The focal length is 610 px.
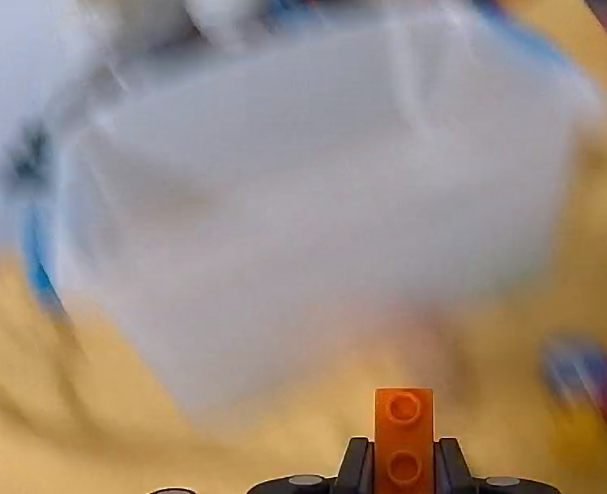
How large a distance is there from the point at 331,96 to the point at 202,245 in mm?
198

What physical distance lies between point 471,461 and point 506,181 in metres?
0.13

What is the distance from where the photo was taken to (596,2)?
0.62 metres

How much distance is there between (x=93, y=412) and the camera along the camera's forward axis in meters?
0.33

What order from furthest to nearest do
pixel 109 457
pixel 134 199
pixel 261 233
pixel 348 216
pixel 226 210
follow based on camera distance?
1. pixel 226 210
2. pixel 134 199
3. pixel 109 457
4. pixel 348 216
5. pixel 261 233

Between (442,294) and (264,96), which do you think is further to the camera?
(264,96)

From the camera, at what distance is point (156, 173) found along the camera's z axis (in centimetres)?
37.4

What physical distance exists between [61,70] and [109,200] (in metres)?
0.42

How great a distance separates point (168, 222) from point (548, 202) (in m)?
0.24

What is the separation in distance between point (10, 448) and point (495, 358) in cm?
27.6

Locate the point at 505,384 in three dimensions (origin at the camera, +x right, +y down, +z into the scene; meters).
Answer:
(0.101, 0.069, 0.288)

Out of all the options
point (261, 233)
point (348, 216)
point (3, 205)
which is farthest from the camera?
point (3, 205)

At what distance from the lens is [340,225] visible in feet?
0.83

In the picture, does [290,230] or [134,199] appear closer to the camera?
[290,230]

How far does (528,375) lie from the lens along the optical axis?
0.29 metres

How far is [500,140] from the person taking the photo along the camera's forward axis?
0.779 feet

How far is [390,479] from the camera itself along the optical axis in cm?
12.5

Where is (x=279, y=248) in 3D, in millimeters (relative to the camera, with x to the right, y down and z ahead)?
(-10, 1, 250)

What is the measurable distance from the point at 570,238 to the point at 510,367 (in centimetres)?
11.8

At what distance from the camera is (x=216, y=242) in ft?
0.73

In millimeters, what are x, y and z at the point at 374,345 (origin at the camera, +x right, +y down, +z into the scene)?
(37, 52, 317)

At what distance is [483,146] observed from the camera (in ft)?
0.78

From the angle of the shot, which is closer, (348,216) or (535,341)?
(348,216)
